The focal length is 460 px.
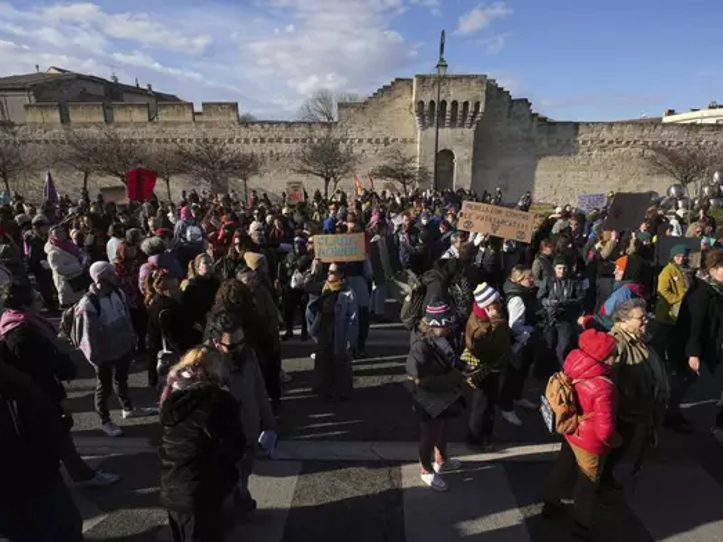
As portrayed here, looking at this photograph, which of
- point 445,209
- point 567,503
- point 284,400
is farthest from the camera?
point 445,209

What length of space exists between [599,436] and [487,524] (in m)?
1.14

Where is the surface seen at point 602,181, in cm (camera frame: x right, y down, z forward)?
(1655, -617, 3284)

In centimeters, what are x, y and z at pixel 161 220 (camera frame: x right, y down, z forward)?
(-431, -109, 957)

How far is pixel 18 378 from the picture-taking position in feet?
7.79

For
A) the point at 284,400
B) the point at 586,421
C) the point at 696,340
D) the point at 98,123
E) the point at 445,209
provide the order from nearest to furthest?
1. the point at 586,421
2. the point at 696,340
3. the point at 284,400
4. the point at 445,209
5. the point at 98,123

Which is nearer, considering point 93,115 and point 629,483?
point 629,483

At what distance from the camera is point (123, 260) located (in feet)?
19.1

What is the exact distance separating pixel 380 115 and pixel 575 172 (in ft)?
46.3

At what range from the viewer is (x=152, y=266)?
551 centimetres

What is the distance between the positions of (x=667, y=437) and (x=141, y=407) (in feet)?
18.0

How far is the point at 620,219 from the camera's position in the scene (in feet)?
25.6

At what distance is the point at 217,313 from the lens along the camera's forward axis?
3118mm

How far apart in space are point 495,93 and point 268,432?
32.7 m

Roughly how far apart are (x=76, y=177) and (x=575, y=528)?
35372 millimetres

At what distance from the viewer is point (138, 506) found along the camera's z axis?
3491mm

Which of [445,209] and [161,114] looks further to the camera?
[161,114]

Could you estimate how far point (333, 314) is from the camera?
5.12m

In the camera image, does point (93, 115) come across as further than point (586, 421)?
Yes

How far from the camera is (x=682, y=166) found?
29836 millimetres

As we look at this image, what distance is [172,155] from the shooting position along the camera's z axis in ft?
96.0

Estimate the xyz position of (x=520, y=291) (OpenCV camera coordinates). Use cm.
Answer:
(160, 20, 476)

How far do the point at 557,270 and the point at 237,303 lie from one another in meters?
3.44
